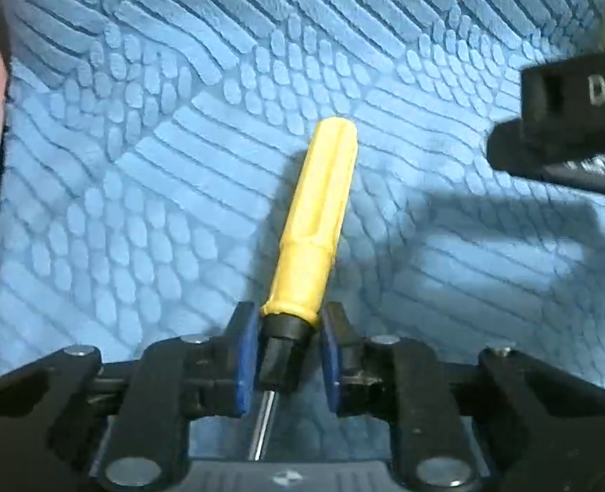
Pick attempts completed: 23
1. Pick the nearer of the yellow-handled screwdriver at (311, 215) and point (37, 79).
The yellow-handled screwdriver at (311, 215).
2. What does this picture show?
A robot gripper is positioned around a yellow-handled screwdriver above a blue textured fabric, with a dark object at the right edge.
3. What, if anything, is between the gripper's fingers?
A screwdriver with a yellow handle is between its fingers.
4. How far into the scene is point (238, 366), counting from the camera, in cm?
10.4 cm.
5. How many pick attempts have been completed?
23 pick attempts
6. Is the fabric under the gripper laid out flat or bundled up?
laid out flat
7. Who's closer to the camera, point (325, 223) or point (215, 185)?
Point (325, 223).
